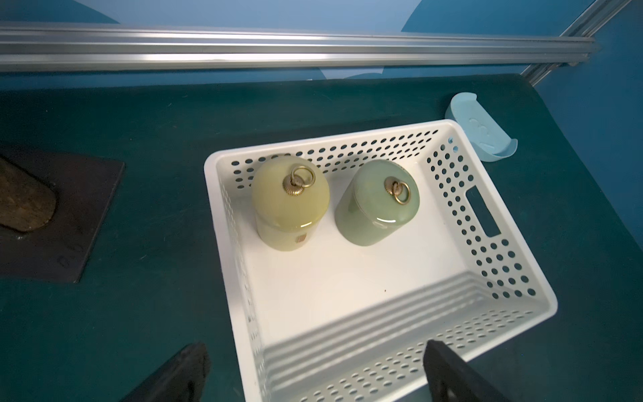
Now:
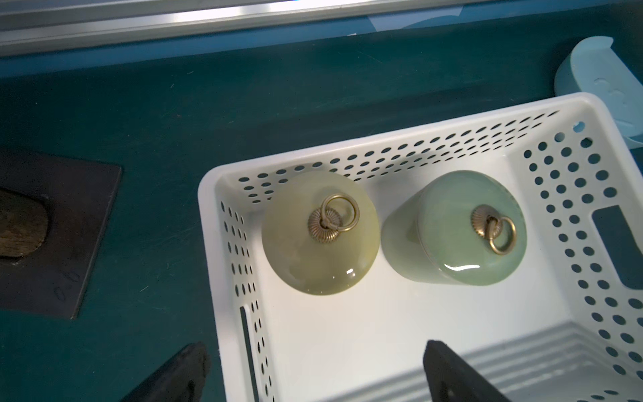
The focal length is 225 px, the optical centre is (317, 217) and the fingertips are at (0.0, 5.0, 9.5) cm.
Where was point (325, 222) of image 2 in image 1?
[294, 181]
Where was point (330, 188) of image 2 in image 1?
[296, 163]
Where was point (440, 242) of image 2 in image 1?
[368, 200]
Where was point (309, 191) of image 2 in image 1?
[283, 165]
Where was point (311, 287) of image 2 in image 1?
[286, 222]
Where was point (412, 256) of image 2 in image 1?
[354, 223]
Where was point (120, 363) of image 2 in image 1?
[119, 319]
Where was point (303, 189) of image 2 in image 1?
[279, 164]
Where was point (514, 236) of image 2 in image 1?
[409, 193]
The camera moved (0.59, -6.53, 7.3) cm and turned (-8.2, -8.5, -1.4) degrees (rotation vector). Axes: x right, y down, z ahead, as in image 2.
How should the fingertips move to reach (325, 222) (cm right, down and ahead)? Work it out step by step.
Same point in image 1: (294, 181)
Lens distortion: small
Without the rotation = (294, 181) rotated by (8.2, 8.5, 1.4) degrees = (329, 147)
Disparity in y = 147 - 222 = -75 px
Pixels from centre = 147 - 217 = -70 px
Depth = (focal length * move down - pixels from centre * move ahead) / disparity = (225 * (-6.53) - (-70) * 7.3) / (-75) = (-1469.25 - (-511)) / (-75) = -958.25 / (-75) = 12.8 cm
Right of the camera = (x - centre x) * depth / focal length = (325 - 317) * 12.8 / 225 = 0.5 cm
Down from the camera = (y - centre y) * depth / focal length = (222 - 217) * 12.8 / 225 = 0.3 cm
Offset = (right, down, depth) - fingertips = (0.5, 0.3, 12.8) - (0.0, 5.0, 9.5) = (0.5, -4.7, 3.3) cm
Is that point where the fingertips would close? no
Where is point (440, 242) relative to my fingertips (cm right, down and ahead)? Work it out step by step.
Same point in image 1: (368, 200)
Lens distortion: small
Without the rotation = (368, 200) rotated by (8.2, 8.5, 1.4) degrees = (407, 167)
Disparity in y = 167 - 242 = -75 px
Pixels from centre = 167 - 217 = -50 px
Depth = (focal length * move down - pixels from centre * move ahead) / disparity = (225 * (-6.53) - (-50) * 7.3) / (-75) = (-1469.25 - (-365)) / (-75) = -1104.25 / (-75) = 14.7 cm
Right of the camera = (x - centre x) * depth / focal length = (440 - 317) * 14.7 / 225 = 8.0 cm
Down from the camera = (y - centre y) * depth / focal length = (242 - 217) * 14.7 / 225 = 1.6 cm
Offset = (right, down, depth) - fingertips = (8.0, 1.6, 14.7) - (0.0, 5.0, 9.5) = (8.0, -3.4, 5.2) cm
Is that point where the fingertips would close? no
